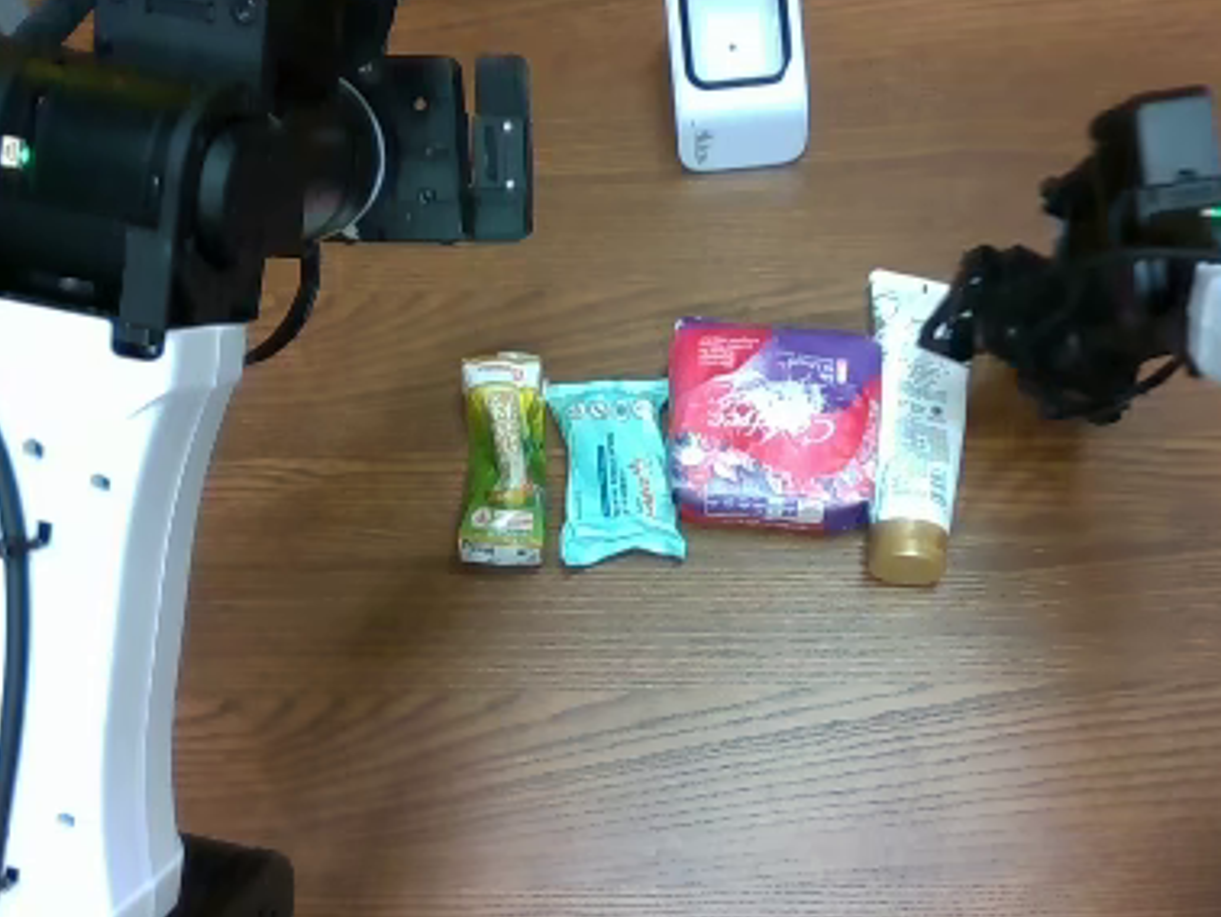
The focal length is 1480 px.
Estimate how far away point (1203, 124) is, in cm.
71.8
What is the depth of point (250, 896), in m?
0.467
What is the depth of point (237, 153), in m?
0.369
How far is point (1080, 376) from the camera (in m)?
0.821
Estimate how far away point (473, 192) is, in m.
0.553
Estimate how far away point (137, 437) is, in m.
0.373
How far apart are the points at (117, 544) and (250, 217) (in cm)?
9.1
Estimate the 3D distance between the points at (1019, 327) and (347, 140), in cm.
45.4
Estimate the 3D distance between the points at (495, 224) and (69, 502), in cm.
22.5
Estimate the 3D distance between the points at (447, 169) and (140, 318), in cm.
19.1
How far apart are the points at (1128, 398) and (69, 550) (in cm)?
62.9
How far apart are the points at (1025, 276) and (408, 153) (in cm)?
41.4
